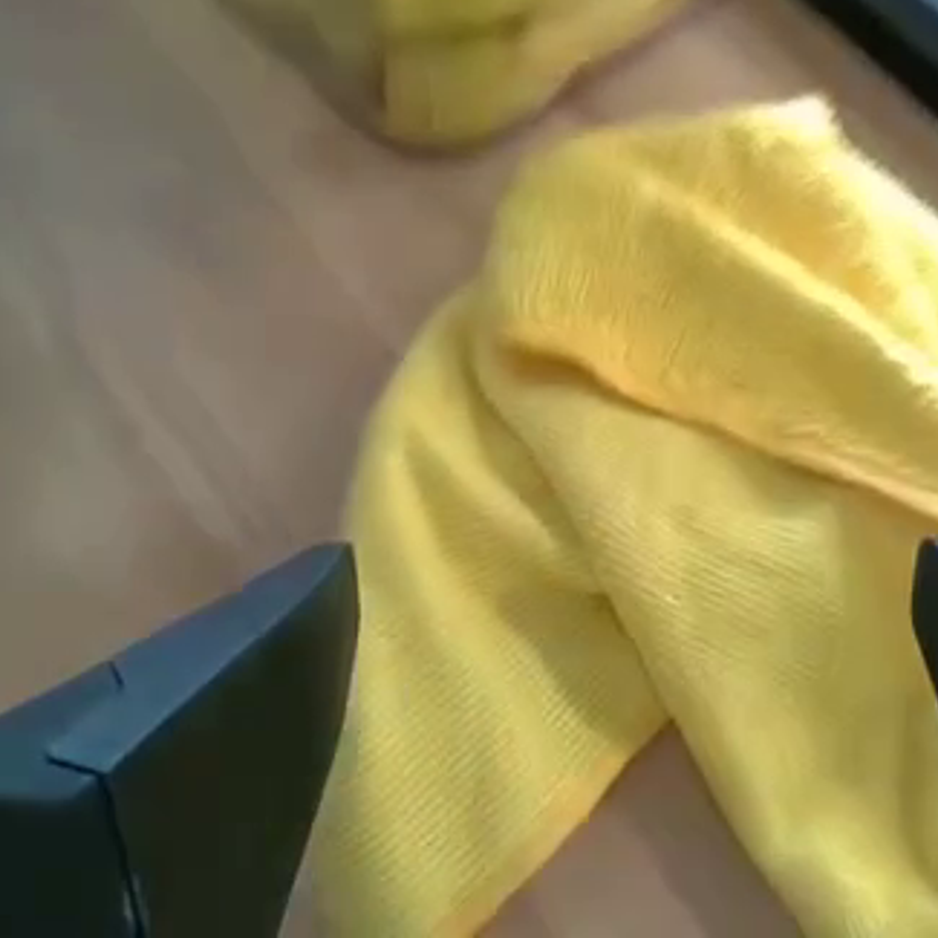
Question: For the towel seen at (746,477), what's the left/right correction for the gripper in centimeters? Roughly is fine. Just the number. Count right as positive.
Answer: +3

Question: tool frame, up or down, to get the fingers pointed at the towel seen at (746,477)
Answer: down

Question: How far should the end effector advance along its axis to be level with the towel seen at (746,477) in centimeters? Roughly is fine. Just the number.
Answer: 10

